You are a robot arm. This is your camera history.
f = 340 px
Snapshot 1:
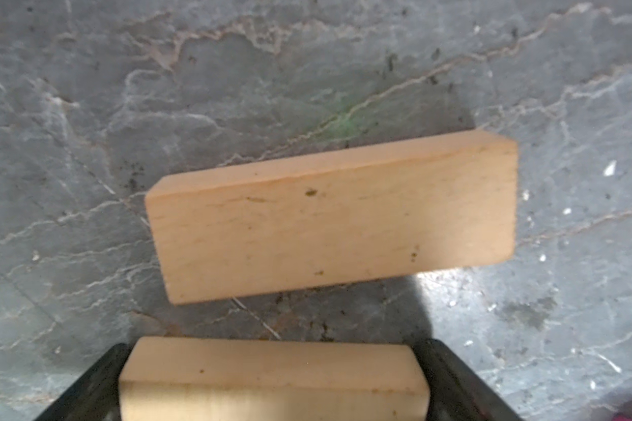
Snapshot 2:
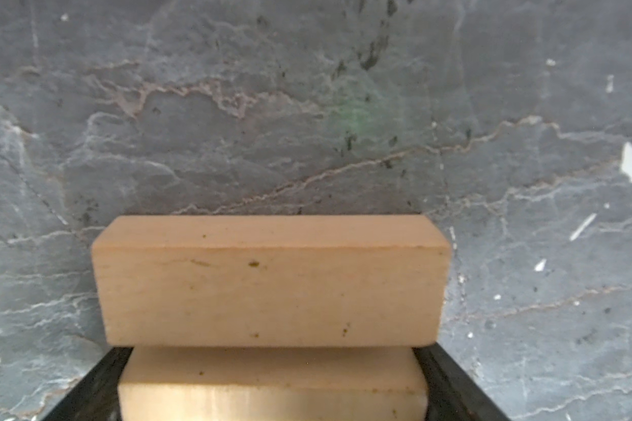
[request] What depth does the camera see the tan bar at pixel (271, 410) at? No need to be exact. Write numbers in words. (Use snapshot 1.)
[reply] Three inches.
